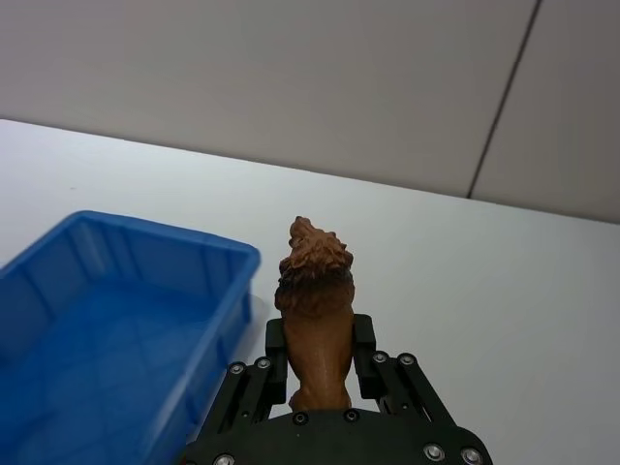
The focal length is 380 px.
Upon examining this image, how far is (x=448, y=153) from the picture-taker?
0.48m

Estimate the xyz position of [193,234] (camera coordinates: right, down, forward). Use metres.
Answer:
(-0.097, 0.002, 0.321)

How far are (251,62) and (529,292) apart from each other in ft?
1.36

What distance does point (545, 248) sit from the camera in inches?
17.16

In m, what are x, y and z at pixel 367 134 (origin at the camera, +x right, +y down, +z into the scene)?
(0.076, -0.128, 0.495)

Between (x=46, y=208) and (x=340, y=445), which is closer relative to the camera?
(x=340, y=445)

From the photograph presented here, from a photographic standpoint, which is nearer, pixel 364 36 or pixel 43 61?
pixel 364 36

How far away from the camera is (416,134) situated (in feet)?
1.56

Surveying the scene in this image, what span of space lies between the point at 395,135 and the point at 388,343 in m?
0.27

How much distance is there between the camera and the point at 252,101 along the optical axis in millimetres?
508

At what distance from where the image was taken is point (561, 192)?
0.47m

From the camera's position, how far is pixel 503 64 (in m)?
0.41

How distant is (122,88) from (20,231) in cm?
24.6

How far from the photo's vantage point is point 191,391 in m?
0.23

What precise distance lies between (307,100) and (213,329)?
1.108 feet

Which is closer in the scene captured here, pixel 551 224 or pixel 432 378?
pixel 432 378

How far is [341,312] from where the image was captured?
0.16 meters
